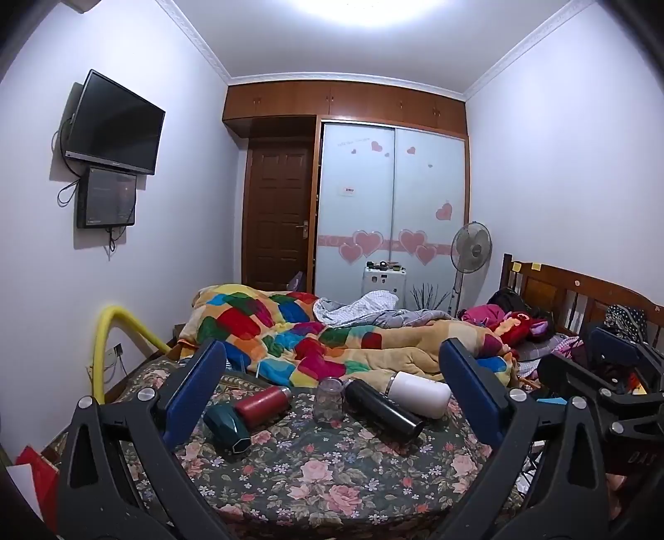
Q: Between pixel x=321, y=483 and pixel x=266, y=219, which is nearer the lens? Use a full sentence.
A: When pixel x=266, y=219 and pixel x=321, y=483 are compared by distance to the camera, the closer is pixel x=321, y=483.
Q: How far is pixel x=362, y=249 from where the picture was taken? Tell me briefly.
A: Pixel x=362, y=249 sits 8 feet from the camera.
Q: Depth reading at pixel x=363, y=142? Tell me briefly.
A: In camera coordinates, pixel x=363, y=142 has a depth of 7 feet.
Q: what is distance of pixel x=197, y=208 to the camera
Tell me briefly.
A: The image puts pixel x=197, y=208 at a depth of 7 feet.
